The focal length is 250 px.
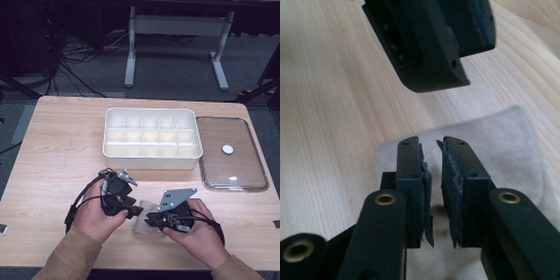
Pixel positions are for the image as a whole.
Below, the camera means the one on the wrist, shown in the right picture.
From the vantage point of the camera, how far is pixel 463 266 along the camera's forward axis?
13.5 cm

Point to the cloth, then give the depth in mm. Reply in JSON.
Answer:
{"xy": [505, 145], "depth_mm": 167}

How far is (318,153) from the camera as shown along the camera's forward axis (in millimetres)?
166

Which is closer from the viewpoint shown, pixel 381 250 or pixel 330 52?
pixel 381 250

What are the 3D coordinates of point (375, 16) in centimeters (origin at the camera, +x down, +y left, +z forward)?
(-3.9, 1.4, 8.0)

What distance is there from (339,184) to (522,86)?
14.5 centimetres

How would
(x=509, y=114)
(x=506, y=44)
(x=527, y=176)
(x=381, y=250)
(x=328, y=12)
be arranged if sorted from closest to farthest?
(x=381, y=250) → (x=527, y=176) → (x=509, y=114) → (x=506, y=44) → (x=328, y=12)

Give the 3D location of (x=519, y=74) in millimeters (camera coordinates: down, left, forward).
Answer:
(-50, -75, 194)

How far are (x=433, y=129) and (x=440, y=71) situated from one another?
0.089 metres

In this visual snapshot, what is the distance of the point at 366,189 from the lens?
6.10 inches

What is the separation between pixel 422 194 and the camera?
0.065m

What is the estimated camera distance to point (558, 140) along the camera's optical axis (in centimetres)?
16.8

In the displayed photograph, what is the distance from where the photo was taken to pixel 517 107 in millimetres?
180

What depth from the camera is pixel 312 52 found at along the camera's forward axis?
20.8 centimetres

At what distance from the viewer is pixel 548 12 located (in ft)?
0.731

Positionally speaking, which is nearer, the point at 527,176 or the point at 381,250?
the point at 381,250

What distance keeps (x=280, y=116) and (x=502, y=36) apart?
0.185 metres
